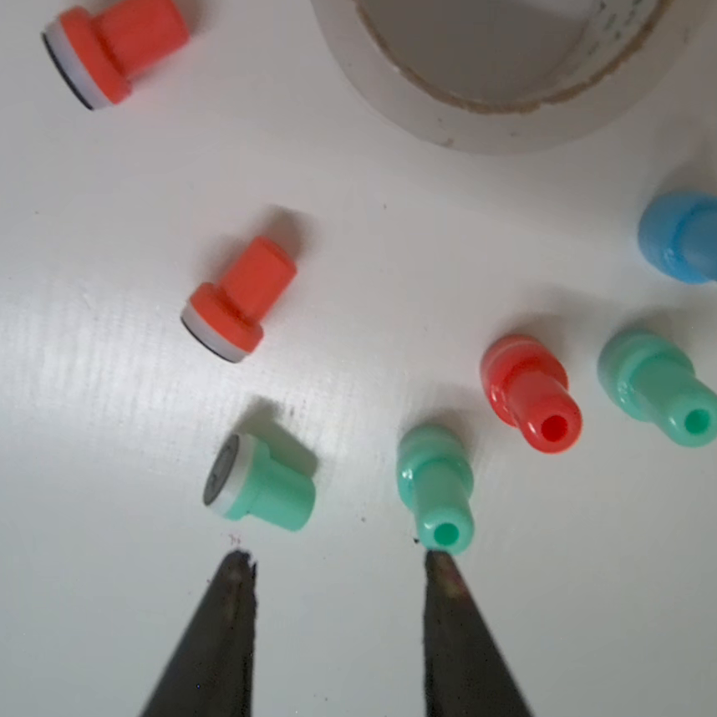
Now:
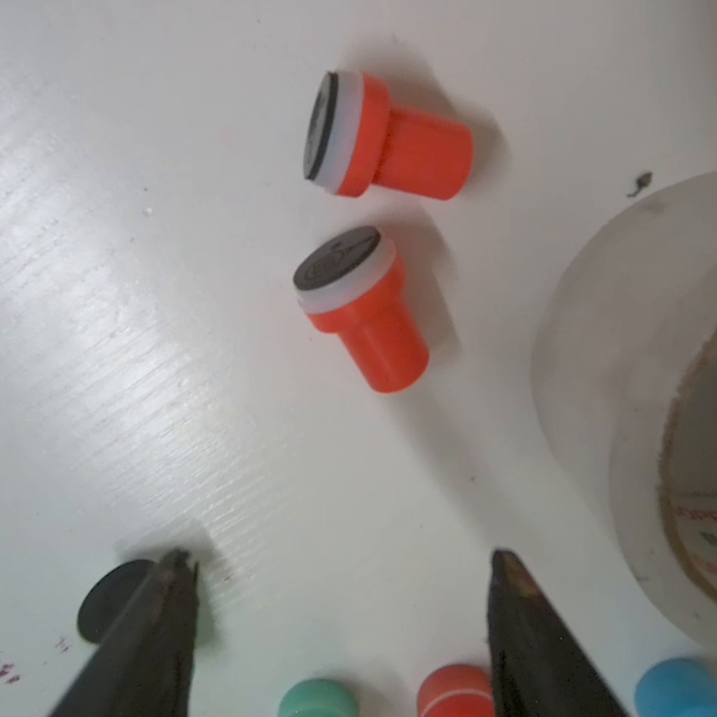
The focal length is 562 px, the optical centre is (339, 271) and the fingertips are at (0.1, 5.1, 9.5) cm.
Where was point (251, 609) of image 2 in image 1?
[327, 421]
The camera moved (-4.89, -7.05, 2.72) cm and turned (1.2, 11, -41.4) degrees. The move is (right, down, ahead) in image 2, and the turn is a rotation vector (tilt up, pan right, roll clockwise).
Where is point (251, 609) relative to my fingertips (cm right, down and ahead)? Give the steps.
Match in image 1: (327, 421)
Lens distortion: small
With the camera's turn undone = (327, 421) rotated by (-1.2, -11, 41.4) degrees = (120, 353)
Shift in y = 353 - 609 = -256 px
Pixels from centre = 353 - 271 = 82 px
Depth = (focal length × move down - pixels from centre × move ahead) / shift = (562 × (-7.05) - 82 × 2.72) / (-256) = (-3962.1 - 223.04) / (-256) = -4185.14 / (-256) = 16.3 cm
Right of the camera ≈ -2.6 cm
Down from the camera ≈ 9.2 cm
Offset = (right, down, depth) - fingertips = (-2.6, 9.2, 16.3) - (0.1, 5.1, 9.5) = (-2.7, 4.1, 6.8) cm
Between the fingers? no
